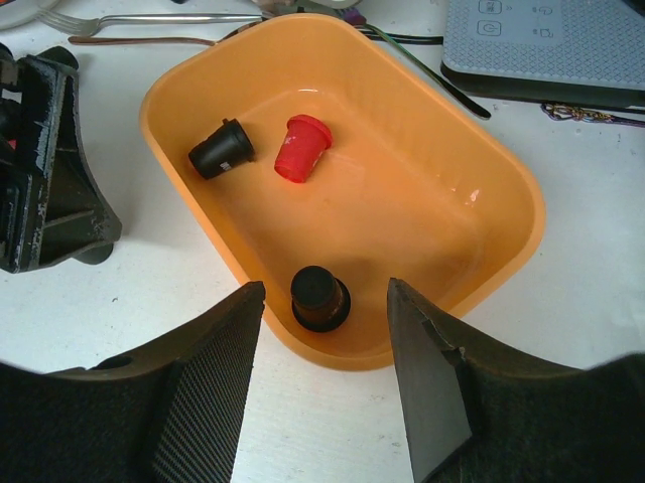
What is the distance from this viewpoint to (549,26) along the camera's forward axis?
292mm

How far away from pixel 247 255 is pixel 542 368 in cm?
22.3

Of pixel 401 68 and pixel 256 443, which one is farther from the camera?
pixel 401 68

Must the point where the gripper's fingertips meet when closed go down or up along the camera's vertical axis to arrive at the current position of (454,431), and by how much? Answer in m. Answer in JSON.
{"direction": "down", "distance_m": 0.017}

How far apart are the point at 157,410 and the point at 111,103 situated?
371mm

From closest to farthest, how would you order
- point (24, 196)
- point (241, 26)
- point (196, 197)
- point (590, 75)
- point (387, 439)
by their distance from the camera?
point (24, 196) → point (387, 439) → point (196, 197) → point (590, 75) → point (241, 26)

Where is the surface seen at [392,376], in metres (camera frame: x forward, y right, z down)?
(0.234, 0.040, 0.079)

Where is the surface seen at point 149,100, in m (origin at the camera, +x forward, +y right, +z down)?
(0.259, -0.116, -0.095)

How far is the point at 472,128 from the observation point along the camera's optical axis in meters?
0.230

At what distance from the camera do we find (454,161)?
9.90 inches

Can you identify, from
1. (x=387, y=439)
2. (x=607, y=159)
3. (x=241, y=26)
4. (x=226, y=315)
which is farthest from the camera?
(x=241, y=26)

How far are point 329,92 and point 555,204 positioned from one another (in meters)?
0.195

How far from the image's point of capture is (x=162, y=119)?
267 millimetres

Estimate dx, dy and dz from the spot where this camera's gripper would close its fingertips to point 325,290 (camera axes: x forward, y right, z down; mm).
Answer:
(66, 5, 7)

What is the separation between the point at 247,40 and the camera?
0.935 ft

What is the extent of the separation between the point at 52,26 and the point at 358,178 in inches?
14.52

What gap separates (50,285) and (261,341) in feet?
0.523

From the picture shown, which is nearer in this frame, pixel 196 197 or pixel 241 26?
pixel 196 197

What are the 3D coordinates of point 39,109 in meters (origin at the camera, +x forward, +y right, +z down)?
(0.180, -0.132, -0.062)

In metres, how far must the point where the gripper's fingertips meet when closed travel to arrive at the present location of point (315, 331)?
0.099

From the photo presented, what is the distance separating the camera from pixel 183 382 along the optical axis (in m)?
0.071

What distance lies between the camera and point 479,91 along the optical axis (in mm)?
301

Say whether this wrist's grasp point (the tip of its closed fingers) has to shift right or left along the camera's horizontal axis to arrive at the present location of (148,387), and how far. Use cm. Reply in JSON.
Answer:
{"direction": "left", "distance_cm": 2.0}

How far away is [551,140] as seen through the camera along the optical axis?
12.05 inches

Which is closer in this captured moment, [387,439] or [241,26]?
[387,439]

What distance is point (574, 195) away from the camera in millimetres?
283

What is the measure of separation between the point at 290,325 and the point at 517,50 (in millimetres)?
251
